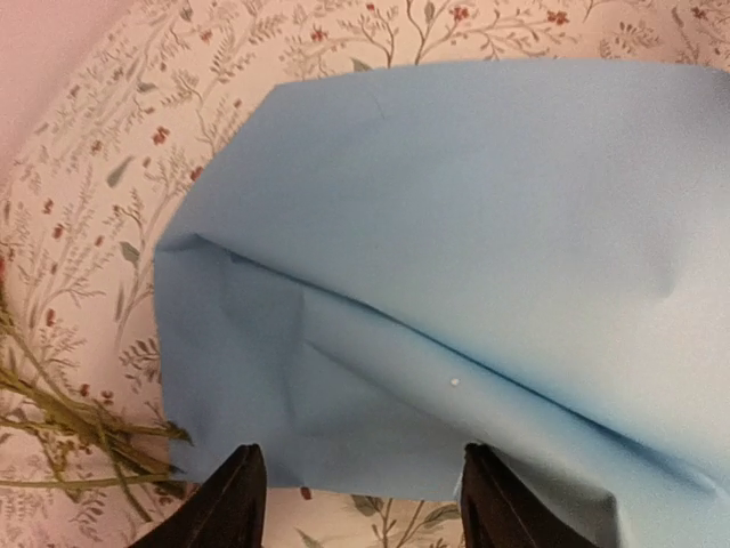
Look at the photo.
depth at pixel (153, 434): 192 millimeters
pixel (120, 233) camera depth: 244 millimeters
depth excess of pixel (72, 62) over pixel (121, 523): 143 millimeters
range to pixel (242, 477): 77 millimeters
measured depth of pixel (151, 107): 272 millimeters
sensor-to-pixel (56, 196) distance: 275 millimeters
